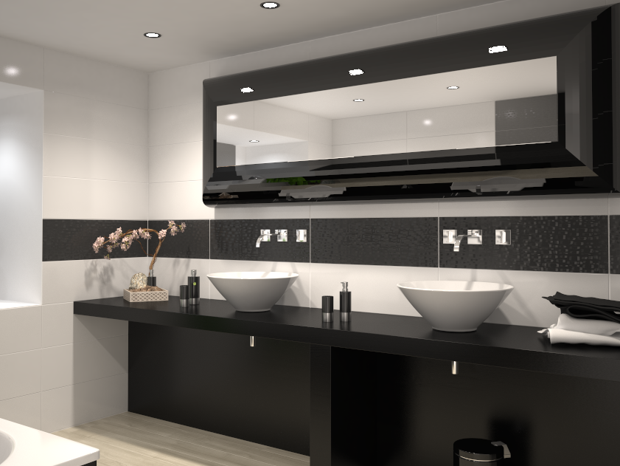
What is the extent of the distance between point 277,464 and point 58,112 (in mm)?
2645

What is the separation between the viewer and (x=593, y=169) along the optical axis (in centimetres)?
296

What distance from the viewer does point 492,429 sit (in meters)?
3.27

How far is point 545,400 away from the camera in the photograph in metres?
3.13

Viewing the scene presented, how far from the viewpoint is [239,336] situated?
13.8 feet

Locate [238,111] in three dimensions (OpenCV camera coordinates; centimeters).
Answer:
(-45, -76, 409)

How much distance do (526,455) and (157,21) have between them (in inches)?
119

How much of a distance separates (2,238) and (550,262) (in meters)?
3.53

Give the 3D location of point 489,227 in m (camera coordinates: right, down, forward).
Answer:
(0.94, -0.03, 3.46)

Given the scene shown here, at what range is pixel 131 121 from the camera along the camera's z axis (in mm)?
4811

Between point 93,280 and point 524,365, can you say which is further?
point 93,280

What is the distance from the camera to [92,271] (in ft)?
14.9

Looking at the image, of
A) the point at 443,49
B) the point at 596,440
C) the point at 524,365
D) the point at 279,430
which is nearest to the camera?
the point at 524,365

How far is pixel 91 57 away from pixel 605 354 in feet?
12.1

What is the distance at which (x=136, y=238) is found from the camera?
4.86m

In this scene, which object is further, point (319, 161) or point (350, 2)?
point (319, 161)

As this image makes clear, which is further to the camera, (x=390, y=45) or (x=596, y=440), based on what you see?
(x=390, y=45)

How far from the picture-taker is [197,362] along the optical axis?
4403 mm

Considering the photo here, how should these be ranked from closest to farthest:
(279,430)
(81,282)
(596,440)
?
1. (596,440)
2. (279,430)
3. (81,282)

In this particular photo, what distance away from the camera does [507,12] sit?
340 centimetres

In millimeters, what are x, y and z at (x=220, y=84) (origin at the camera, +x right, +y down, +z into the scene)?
(-588, -968, 4230)

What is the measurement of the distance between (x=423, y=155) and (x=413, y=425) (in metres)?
1.42

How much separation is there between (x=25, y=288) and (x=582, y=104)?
354cm
